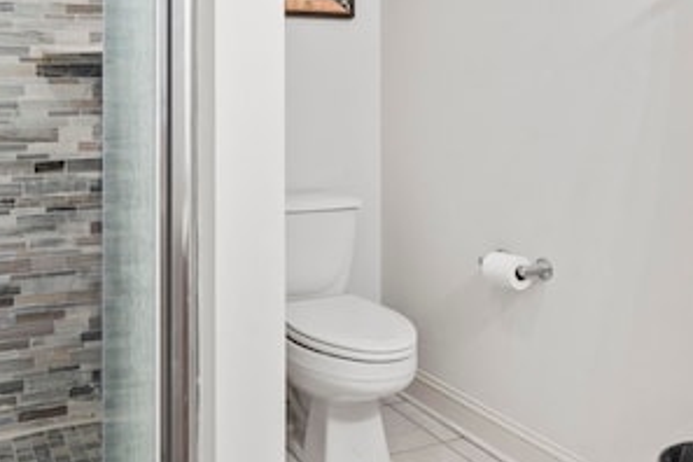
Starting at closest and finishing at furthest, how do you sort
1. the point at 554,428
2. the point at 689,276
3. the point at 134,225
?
1. the point at 134,225
2. the point at 689,276
3. the point at 554,428

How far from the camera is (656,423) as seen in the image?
1.81m

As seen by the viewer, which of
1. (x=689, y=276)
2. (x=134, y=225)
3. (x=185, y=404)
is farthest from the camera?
(x=689, y=276)

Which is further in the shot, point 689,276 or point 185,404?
point 689,276

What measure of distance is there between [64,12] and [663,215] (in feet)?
5.69

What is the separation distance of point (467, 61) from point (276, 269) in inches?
47.6

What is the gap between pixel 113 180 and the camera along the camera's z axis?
1.46 metres

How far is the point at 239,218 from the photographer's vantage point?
1374mm

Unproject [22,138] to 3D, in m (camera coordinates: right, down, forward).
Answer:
(-0.98, -0.28, 2.04)

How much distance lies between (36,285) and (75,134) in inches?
19.0

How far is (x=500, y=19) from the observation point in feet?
7.15

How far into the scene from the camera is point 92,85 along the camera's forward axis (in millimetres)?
2114

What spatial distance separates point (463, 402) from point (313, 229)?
0.74 metres

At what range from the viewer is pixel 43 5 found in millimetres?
2021

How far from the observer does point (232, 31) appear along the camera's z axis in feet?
4.35

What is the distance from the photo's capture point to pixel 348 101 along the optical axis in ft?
8.86

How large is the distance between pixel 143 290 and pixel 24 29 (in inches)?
50.4

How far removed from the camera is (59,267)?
7.02ft

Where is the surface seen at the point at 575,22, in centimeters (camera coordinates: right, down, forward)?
(60, -56, 194)

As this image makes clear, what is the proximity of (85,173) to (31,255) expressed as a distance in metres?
0.30

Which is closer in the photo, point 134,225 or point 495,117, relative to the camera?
point 134,225

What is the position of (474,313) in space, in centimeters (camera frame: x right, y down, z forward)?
(40, 26, 236)

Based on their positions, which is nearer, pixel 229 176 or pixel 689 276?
pixel 229 176
